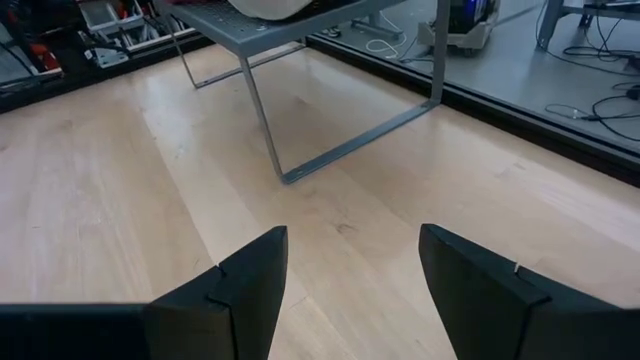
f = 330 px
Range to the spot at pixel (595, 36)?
Around 1.990 meters.
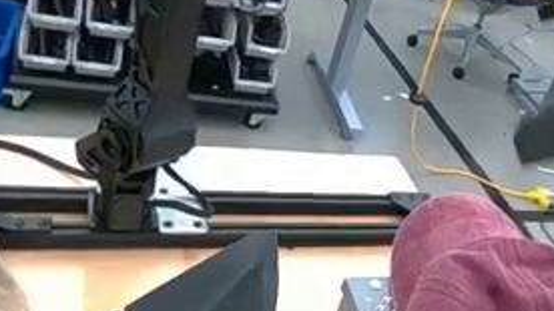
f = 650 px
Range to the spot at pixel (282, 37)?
Around 2.392 meters.
